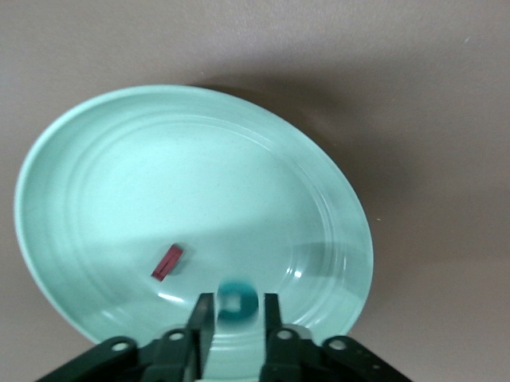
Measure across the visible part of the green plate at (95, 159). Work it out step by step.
Actual size: about 19.0 cm
Edges: (20, 172), (369, 287)
Size in pixels = sqrt((369 - 20)^2 + (287 - 172)^2) = 367 px
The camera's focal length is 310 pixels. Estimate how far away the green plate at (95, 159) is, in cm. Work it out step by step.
Distance from the camera = focal length * actual size / size in pixels = 310 * 19.0 / 367 = 16.0 cm
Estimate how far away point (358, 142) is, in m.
0.159
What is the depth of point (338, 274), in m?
0.173
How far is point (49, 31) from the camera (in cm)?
14.8
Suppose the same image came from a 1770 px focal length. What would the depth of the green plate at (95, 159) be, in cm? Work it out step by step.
Distance from the camera = focal length * actual size / size in pixels = 1770 * 19.0 / 367 = 91.6 cm
